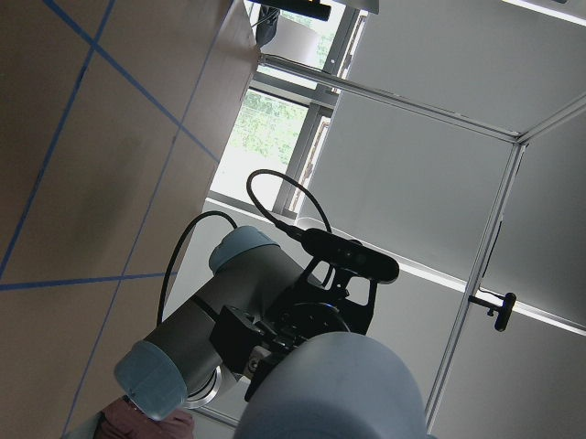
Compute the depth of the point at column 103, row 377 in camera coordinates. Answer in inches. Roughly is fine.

The depth is 45 inches.

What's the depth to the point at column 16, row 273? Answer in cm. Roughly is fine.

Estimated at 67 centimeters.

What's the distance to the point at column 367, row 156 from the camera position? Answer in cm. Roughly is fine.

Around 241 centimeters.

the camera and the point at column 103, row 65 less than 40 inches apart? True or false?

true

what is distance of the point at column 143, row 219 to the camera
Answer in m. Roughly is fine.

1.04 meters from the camera.

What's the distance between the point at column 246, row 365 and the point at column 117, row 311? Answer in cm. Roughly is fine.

Looks like 91 centimeters.

